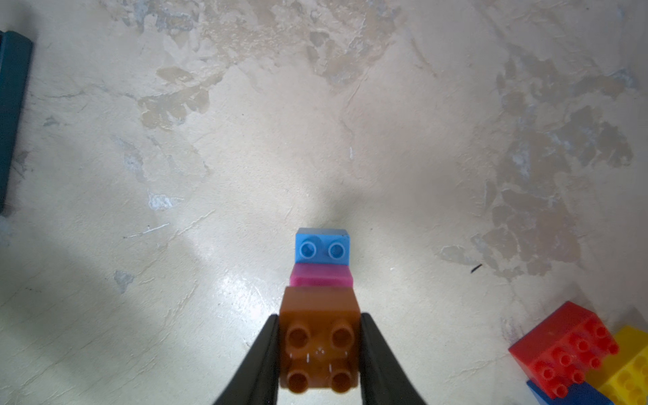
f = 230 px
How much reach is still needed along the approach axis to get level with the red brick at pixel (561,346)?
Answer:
4.9 centimetres or so.
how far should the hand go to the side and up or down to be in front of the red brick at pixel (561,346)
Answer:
Needs 18.5 centimetres right and 8.5 centimetres down to point at the red brick at pixel (561,346).
